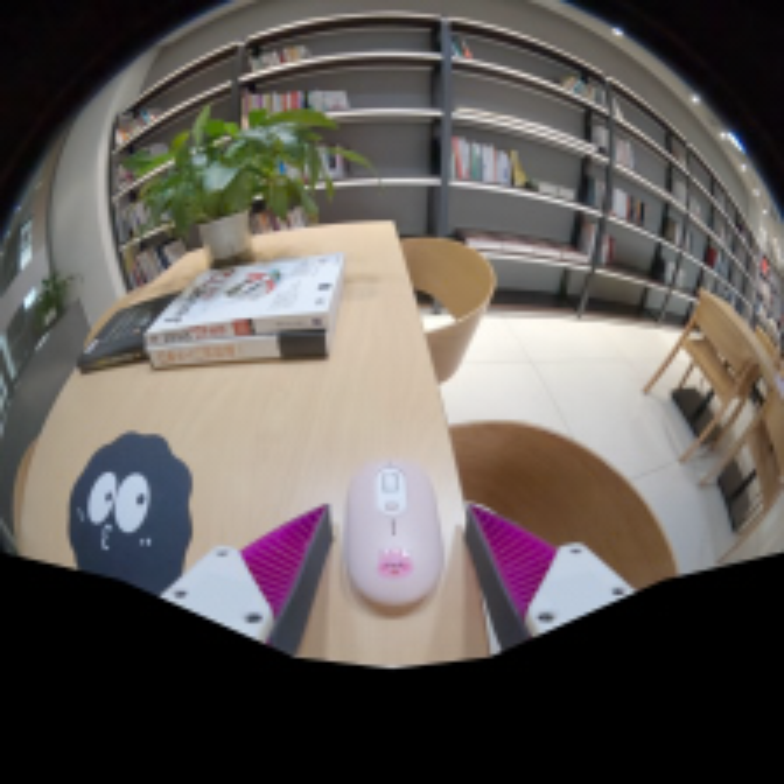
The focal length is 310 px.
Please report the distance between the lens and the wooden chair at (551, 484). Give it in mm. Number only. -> 294
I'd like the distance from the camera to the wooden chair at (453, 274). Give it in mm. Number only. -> 708
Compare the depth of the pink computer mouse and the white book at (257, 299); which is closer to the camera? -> pink computer mouse
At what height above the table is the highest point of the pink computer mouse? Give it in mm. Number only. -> 37
